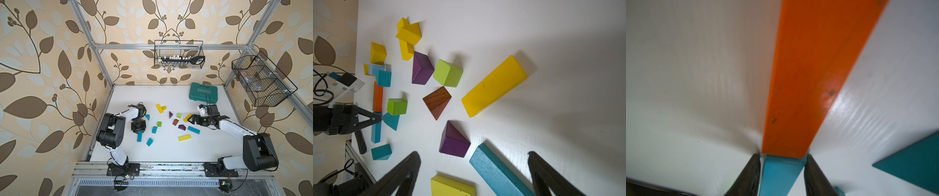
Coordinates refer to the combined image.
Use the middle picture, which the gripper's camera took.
**does the gripper need to shift right to line up with the flat yellow bar seen at (452, 186)**
no

**does the gripper need to shift right to line up with the purple wedge seen at (454, 140)**
no

**in my own camera frame should I move up or down so I'm pointing straight at the flat yellow bar seen at (452, 186)
Tell me briefly.**
Down, in the camera frame.

